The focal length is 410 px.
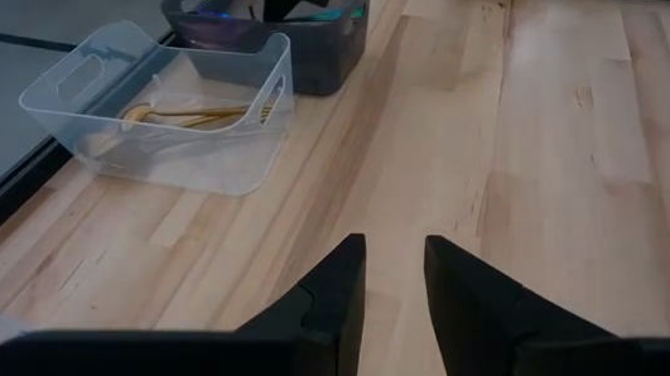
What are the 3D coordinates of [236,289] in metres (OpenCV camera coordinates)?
(-0.070, 0.073, 0.300)

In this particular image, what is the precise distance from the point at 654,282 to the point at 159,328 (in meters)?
0.347

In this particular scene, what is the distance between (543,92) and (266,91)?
28.5 centimetres

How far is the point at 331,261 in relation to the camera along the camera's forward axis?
8.7cm

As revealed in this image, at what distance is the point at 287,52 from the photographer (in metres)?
0.363

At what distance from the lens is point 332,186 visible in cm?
35.6

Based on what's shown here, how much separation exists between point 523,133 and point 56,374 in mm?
403

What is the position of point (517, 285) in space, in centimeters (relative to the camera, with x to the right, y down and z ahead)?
(3.4, 1.8, 7.4)

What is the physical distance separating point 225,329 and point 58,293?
0.132 metres

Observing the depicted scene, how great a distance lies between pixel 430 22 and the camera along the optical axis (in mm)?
522

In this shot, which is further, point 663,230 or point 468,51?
point 468,51

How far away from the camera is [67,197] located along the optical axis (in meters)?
0.374

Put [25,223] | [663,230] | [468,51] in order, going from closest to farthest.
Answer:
[663,230] → [25,223] → [468,51]

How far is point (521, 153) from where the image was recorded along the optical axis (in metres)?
0.362

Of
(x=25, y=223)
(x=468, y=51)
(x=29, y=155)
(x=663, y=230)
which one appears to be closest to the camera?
(x=663, y=230)

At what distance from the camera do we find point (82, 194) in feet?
1.230

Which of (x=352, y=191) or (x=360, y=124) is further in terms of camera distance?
(x=360, y=124)

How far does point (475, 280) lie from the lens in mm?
76

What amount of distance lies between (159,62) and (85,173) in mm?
145

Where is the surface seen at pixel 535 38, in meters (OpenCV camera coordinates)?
(0.245, -0.183, 0.480)

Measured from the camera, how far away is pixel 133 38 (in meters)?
0.422

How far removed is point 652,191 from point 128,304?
1.382ft

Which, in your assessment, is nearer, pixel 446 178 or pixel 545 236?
pixel 545 236
